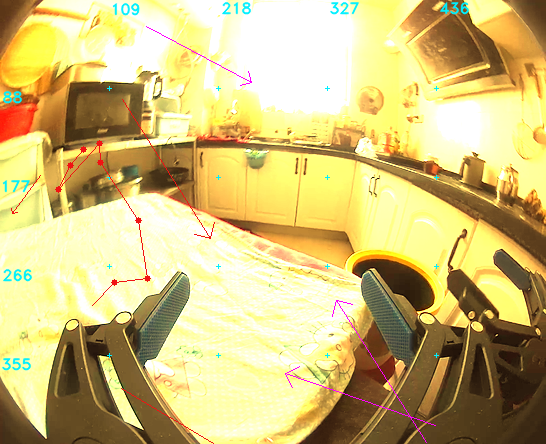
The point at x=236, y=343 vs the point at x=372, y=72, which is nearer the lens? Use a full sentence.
Comparing the point at x=236, y=343 with the point at x=372, y=72, the nearer to the camera is the point at x=236, y=343.
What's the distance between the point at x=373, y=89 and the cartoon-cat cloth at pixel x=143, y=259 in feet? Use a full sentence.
The point at x=373, y=89 and the cartoon-cat cloth at pixel x=143, y=259 sit about 7.5 ft from each other.
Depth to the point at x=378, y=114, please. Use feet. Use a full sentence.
From where the picture was taken, the point at x=378, y=114 is about 5.8 ft away.
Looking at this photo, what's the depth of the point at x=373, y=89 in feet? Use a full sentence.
The point at x=373, y=89 is at a depth of 5.5 ft.
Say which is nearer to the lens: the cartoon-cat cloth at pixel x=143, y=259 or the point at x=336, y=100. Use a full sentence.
Weighing the cartoon-cat cloth at pixel x=143, y=259 against the point at x=336, y=100 for camera distance, the nearer is the cartoon-cat cloth at pixel x=143, y=259.
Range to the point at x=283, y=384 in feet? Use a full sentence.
From the lens, the point at x=283, y=384 is about 0.5 ft away.
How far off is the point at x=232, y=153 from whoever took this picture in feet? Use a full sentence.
From the viewpoint of this photo, the point at x=232, y=153 is 5.1 ft away.
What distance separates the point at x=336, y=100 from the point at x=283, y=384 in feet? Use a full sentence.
The estimated distance from the point at x=283, y=384 to the point at x=336, y=100 is 7.5 ft.
